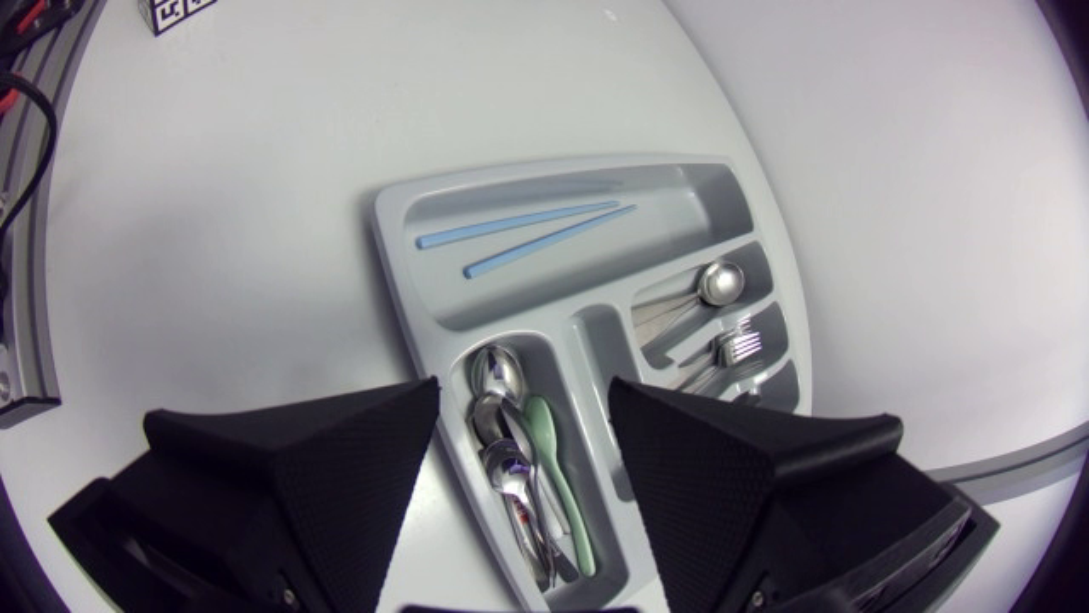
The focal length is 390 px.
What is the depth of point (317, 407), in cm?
6.6
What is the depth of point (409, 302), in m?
0.176
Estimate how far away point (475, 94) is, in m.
0.270
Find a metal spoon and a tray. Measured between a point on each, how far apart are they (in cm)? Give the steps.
Metal spoon: pixel (497, 377), depth ≈ 20.5 cm
Tray: pixel (550, 303), depth ≈ 20.8 cm
Offset across the image ≈ 4.9 cm
Depth offset = 20.8 - 20.5 = 0.3 cm
Total distance = √(offset across the image² + depth offset²) = √(4.9² + 0.3²) = 4.9 cm
